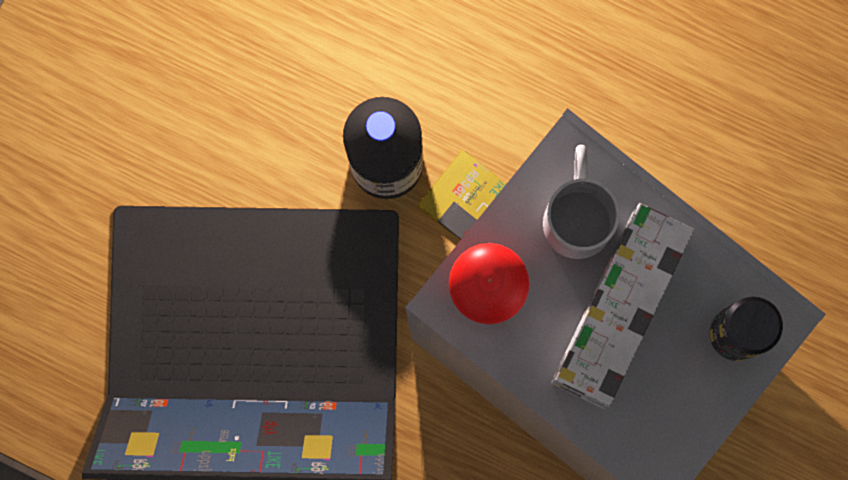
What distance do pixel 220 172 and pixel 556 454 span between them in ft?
1.73

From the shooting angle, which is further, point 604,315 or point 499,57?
point 499,57

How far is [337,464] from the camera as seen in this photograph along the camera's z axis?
2688 mm

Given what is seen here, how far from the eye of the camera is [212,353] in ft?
9.38

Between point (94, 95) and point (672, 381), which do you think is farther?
point (94, 95)

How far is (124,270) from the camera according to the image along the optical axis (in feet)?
9.42

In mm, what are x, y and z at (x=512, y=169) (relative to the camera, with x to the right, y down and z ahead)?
(106, -85, 2892)

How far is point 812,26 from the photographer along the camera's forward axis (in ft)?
9.54

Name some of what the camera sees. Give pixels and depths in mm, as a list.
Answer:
- bottle (384, 147): 2615 mm
- box (461, 194): 2861 mm

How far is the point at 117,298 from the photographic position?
286.8 centimetres

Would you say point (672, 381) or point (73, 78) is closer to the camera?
point (672, 381)

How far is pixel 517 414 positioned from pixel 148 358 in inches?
19.38

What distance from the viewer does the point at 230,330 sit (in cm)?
286.2

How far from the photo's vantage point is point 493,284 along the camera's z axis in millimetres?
2255

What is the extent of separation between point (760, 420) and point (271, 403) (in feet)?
1.91

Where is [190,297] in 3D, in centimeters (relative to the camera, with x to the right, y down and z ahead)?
(-27.8, 6.9, 286.8)

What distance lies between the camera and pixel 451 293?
2.28 meters

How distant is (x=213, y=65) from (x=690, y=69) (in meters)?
0.58
